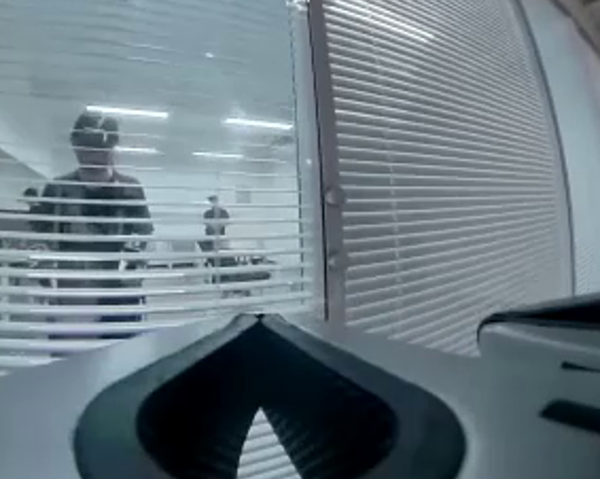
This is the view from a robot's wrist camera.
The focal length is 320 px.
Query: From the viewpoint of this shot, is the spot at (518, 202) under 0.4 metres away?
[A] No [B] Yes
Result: [A] No
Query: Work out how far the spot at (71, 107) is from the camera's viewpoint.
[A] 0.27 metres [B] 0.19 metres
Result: [A] 0.27 metres
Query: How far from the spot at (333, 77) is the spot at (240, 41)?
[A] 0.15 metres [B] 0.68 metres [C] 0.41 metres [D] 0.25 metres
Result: [A] 0.15 metres
